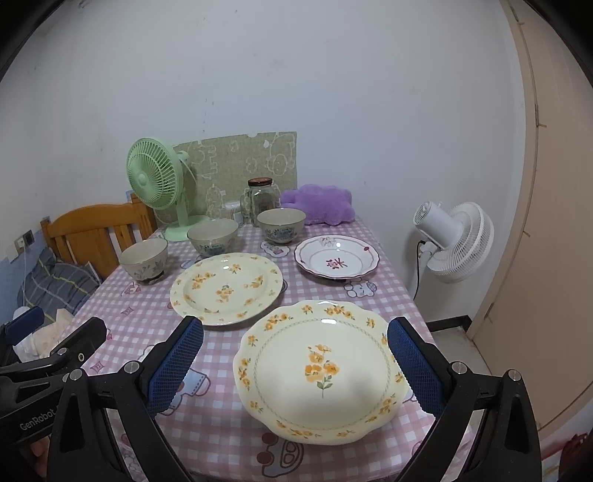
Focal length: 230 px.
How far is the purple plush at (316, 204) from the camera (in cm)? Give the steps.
Real span ≈ 21.8 cm
Edge pixels: (281, 203), (351, 206)
Span in pixels = √((351 − 281)² + (206 − 203)²) = 70 px
Depth = focal length × real span / span in pixels = 230 × 21.8 / 70 = 71.6 cm
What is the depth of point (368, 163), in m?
0.683
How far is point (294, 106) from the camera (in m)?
0.596
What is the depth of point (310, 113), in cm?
60.7
